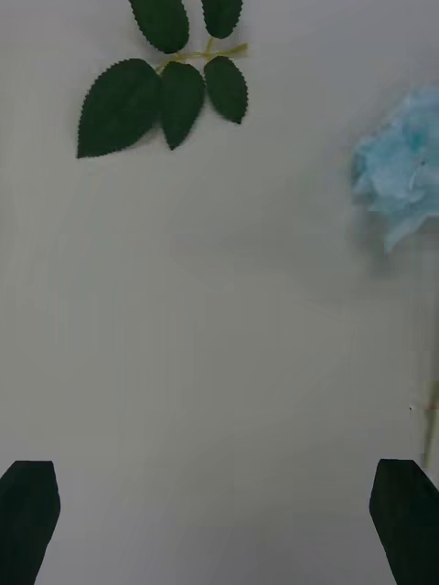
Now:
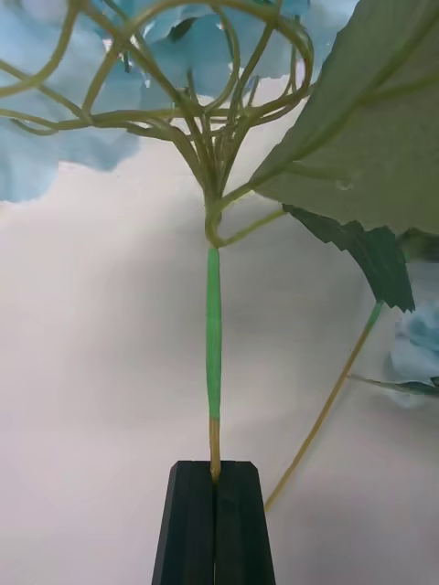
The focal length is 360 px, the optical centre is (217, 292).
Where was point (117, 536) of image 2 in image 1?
[320, 387]
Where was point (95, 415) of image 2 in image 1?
[309, 300]
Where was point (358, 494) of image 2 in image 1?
out of view
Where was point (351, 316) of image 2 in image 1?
out of view
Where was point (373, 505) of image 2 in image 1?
out of view
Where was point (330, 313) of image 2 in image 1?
out of view
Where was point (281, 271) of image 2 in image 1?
out of view
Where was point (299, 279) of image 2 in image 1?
out of view
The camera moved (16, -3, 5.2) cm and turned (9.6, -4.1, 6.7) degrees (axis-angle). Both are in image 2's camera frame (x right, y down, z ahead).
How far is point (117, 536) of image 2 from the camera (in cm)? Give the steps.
In image 1: (320, 387)
Lens distortion: small
With the camera's turn undone = (320, 387) rotated by (-9.6, 4.1, -6.7) degrees = (371, 443)
Disparity in x = 371 - 117 = 254 px
Pixels from centre = 371 - 217 = 154 px
Depth = (focal length × move right - pixels from centre × move ahead) / disparity = (360 × 16 - 154 × 5.2) / 254 = (5760 - 800.8) / 254 = 4959.2 / 254 = 19.5 cm
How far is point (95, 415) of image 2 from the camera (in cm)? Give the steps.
In image 1: (309, 300)
Lens distortion: small
With the camera's turn undone = (309, 300) rotated by (-9.6, 4.1, -6.7) degrees = (343, 349)
Disparity in x = 343 - 95 = 248 px
Pixels from centre = 343 - 217 = 126 px
Depth = (focal length × move right - pixels from centre × move ahead) / disparity = (360 × 16 - 126 × 5.2) / 248 = (5760 - 655.2) / 248 = 5104.8 / 248 = 20.6 cm
